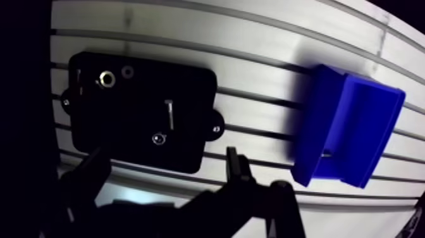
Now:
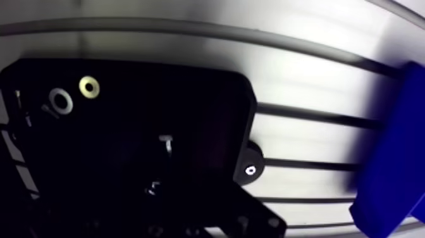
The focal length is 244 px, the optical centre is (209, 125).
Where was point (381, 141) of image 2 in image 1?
[307, 118]
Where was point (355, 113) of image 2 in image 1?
[286, 98]
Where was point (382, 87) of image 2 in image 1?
[303, 81]
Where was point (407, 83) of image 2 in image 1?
[320, 78]
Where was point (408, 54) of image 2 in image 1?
[318, 60]
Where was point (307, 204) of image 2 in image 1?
[260, 165]
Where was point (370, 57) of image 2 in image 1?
[291, 62]
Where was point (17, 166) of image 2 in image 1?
[56, 128]
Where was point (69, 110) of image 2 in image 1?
[112, 84]
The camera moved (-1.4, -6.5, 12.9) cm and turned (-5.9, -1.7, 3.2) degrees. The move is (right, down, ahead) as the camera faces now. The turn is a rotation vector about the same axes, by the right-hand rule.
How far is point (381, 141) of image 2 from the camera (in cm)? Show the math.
In image 1: (307, 118)
Lens distortion: too large to triangulate
Depth by eye ~ 18.0 cm
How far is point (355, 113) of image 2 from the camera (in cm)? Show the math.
In image 1: (286, 98)
Lens distortion: too large to triangulate
Depth by eye ~ 17.3 cm
